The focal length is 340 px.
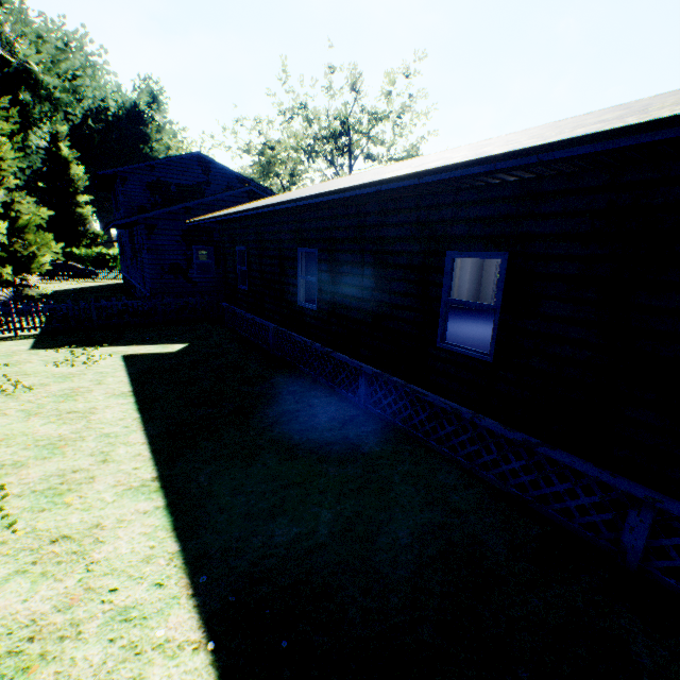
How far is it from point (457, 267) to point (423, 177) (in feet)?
44.7

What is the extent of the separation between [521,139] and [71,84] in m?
30.9

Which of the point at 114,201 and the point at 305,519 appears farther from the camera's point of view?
the point at 114,201

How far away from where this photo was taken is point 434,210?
5609 millimetres

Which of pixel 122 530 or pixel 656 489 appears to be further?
pixel 122 530

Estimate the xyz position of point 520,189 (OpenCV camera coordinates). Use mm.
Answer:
(2367, -1976, 4469)

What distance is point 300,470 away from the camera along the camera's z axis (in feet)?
18.5

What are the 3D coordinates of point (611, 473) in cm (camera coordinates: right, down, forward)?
(319, 157, 400)

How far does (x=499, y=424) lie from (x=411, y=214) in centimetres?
377

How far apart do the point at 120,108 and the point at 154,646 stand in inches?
3331

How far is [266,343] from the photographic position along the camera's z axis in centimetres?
1233

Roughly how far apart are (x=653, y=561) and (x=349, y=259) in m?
6.64

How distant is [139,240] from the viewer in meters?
18.0

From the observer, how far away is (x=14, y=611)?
3.35 m

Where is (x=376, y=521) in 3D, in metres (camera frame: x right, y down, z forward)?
(0.50, 2.45, 4.61)

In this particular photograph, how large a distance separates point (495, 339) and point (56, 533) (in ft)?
20.9

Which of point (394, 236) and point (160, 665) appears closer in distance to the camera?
point (160, 665)

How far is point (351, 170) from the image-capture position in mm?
40906

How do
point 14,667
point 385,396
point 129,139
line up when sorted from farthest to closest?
point 129,139
point 385,396
point 14,667

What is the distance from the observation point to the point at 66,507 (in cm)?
468

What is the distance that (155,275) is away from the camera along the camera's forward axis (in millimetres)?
16672

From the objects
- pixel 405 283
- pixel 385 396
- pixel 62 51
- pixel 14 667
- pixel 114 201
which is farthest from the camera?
pixel 114 201

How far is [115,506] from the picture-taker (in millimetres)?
4727
